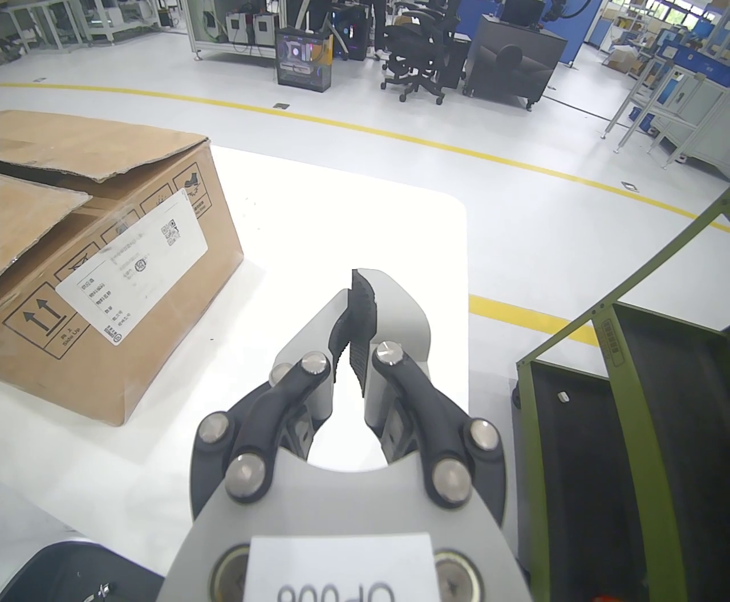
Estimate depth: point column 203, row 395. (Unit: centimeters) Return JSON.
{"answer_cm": 27.5}
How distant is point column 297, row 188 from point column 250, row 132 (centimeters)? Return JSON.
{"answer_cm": 183.5}
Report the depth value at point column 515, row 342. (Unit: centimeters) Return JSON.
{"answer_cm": 109.0}
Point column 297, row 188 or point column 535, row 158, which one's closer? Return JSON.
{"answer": "point column 297, row 188"}
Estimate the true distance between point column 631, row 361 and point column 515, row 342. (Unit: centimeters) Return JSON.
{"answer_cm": 58.0}
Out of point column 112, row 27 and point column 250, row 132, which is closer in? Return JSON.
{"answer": "point column 250, row 132"}
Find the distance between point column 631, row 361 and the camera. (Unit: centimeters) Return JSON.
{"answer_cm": 52.0}
